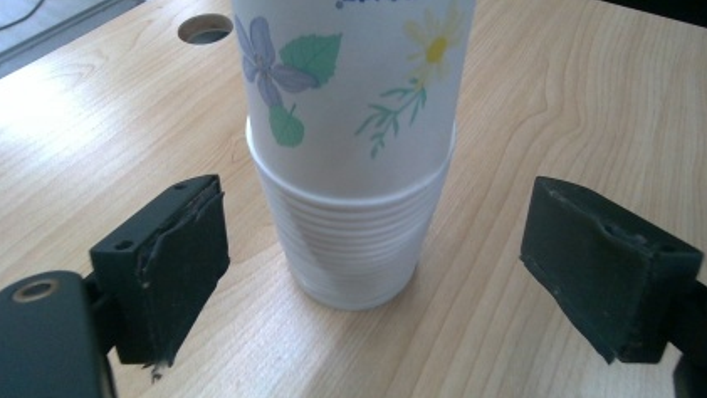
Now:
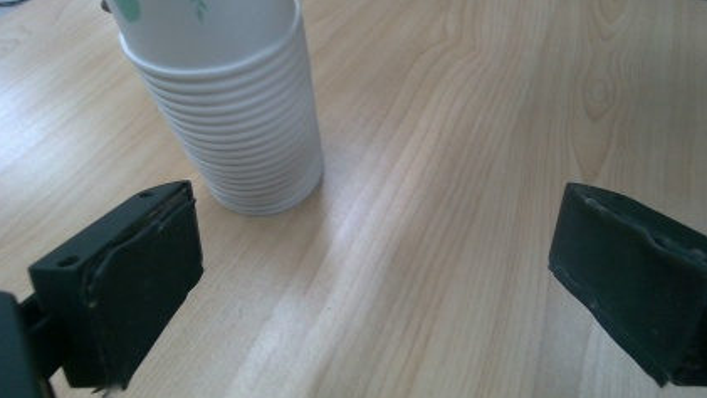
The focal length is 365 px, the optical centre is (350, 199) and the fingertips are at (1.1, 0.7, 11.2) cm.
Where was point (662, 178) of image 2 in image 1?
out of view
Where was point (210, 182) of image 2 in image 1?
[298, 272]
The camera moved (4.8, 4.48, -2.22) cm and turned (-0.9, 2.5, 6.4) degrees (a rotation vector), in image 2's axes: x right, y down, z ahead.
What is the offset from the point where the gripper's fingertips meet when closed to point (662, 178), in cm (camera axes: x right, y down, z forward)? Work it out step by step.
In image 1: out of view, so can't triangulate
Estimated depth ≈ 21.9 cm
Right of the camera ≈ 18.9 cm
Down from the camera ≈ -1.2 cm
From the fingertips = (right, down, depth) - fingertips = (18.9, -1.2, 21.9) - (1.1, 0.7, 11.2) = (17.8, -1.9, 10.7) cm
If I closed now, would that point be between the fingertips? no
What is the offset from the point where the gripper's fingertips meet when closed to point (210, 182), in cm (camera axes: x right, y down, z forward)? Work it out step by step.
In image 1: (298, 272)
Lens distortion: small
Corrected for the turn = (298, 272) rotated by (0.9, -2.5, -6.4) degrees = (290, 273)
Shift in y = 273 - 182 = 91 px
Pixels from centre = 273 - 199 = 74 px
Depth = (focal length · move down - pixels from centre · move ahead) / shift = (365 · 4.48 - 74 · (-2.22)) / 91 = (1635.2 - (-164.28)) / 91 = 1799.48 / 91 = 19.8 cm
Right of the camera = (x - centre x) · depth / focal length = (210 - 350) · 19.8 / 365 = -7.6 cm
Down from the camera = (y - centre y) · depth / focal length = (182 - 199) · 19.8 / 365 = -0.9 cm
From the fingertips = (right, down, depth) - fingertips = (-7.6, -0.9, 19.8) - (1.1, 0.7, 11.2) = (-8.7, -1.6, 8.6) cm
If I closed now, would that point be between the fingertips? no
